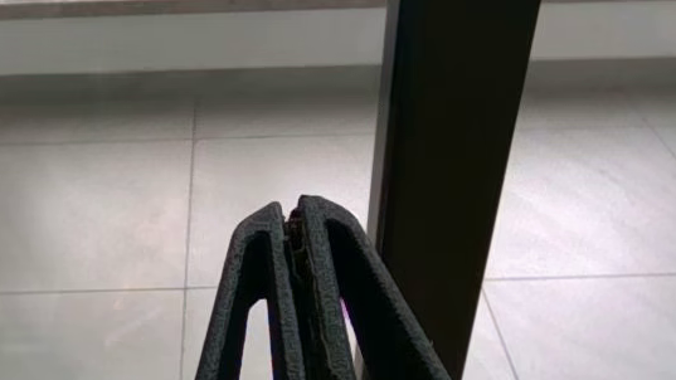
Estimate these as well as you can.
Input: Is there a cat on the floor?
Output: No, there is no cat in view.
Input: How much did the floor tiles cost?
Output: The photo can't show what the tiles cost.
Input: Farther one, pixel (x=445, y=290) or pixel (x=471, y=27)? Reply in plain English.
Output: My answer is pixel (x=445, y=290).
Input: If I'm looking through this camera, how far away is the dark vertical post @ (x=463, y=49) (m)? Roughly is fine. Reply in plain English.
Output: Around 0.57 m.
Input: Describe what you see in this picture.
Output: A dark, closed gripper points toward a pale tiled floor, with a dark post standing just to its right and a light-coloured band running along the top.
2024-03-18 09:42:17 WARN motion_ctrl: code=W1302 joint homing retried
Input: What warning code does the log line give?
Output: W1302
